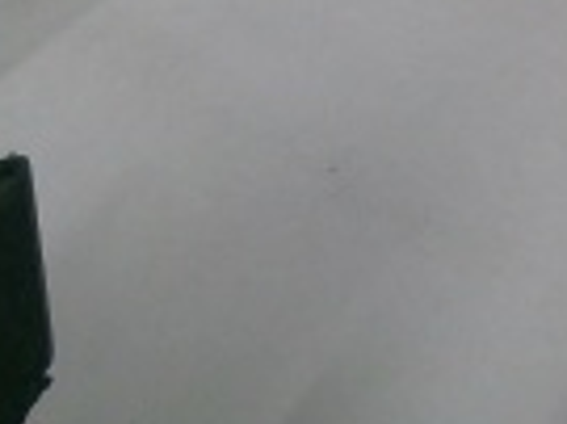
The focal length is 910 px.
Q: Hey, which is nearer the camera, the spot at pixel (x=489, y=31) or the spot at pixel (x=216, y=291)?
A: the spot at pixel (x=216, y=291)
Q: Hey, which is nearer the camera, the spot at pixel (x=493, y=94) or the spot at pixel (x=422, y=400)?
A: the spot at pixel (x=422, y=400)
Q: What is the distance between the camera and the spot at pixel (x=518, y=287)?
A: The camera is 145mm from the spot at pixel (x=518, y=287).
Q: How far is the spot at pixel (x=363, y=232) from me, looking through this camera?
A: Close to 152mm.
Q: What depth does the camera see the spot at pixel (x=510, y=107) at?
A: Around 165mm.
